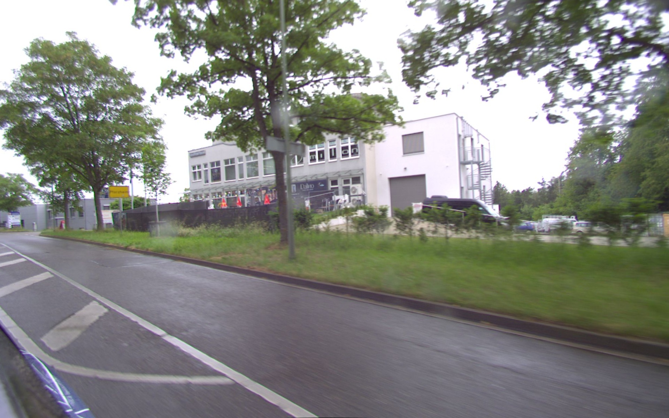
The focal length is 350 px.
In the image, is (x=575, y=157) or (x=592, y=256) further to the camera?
(x=575, y=157)

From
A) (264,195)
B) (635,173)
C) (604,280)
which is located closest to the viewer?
(604,280)

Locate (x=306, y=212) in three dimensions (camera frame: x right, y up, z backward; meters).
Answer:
(-1.24, -0.22, -18.52)

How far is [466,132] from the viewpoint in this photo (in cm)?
2929

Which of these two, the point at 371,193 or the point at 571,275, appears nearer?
the point at 571,275

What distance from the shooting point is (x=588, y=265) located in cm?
639

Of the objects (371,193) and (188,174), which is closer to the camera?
(371,193)

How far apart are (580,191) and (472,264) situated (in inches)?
2601

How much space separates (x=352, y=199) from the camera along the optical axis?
98.2 feet

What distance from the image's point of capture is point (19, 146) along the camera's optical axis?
23871 mm

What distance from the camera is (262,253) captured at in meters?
10.5

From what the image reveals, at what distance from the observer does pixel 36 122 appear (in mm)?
21521

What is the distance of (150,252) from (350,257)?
860cm

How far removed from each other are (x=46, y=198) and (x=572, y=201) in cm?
7713

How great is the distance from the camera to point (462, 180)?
28.8 meters

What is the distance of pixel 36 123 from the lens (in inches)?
844

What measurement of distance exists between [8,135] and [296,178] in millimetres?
21031

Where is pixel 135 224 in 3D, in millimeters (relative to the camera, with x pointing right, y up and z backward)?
(-17827, -1481, -31964)

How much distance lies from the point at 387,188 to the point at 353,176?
3279 mm

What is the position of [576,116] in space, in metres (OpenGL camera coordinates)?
(6.82, 2.46, -9.60)

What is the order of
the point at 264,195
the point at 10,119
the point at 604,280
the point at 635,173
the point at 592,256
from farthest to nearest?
the point at 635,173
the point at 264,195
the point at 10,119
the point at 592,256
the point at 604,280

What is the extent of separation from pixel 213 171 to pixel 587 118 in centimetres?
3823

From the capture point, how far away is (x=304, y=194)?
3363cm
